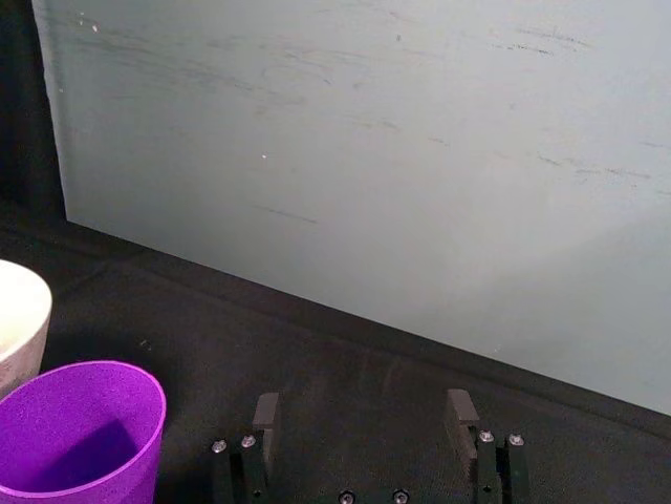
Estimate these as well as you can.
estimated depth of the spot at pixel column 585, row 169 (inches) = 22.5
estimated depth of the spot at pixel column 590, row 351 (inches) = 26.6
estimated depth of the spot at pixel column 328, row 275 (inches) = 29.5
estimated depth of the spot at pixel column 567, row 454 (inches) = 11.8
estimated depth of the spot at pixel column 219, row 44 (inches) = 25.2
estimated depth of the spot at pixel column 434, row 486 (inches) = 10.3
